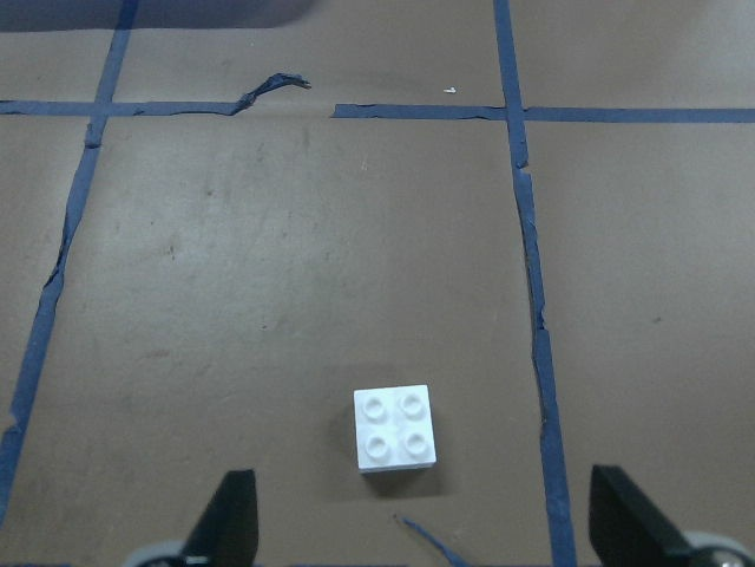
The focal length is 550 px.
<question>What's the block located at (x=392, y=416)'s width? [inches]</question>
<answer>1.2</answer>
<question>Please tell me the depth of the block located at (x=392, y=416) as seen from the camera. [inches]</question>
<answer>9.0</answer>
